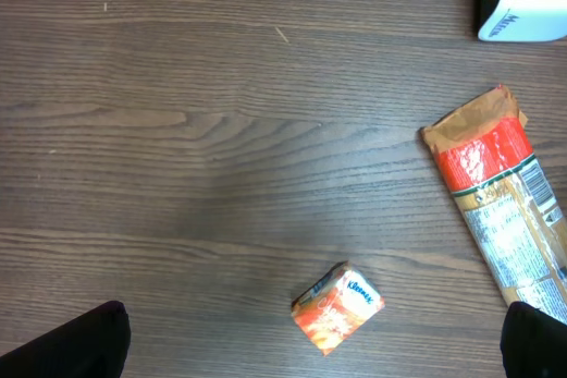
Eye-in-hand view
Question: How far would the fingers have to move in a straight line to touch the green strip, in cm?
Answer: Around 31.2 cm to the green strip.

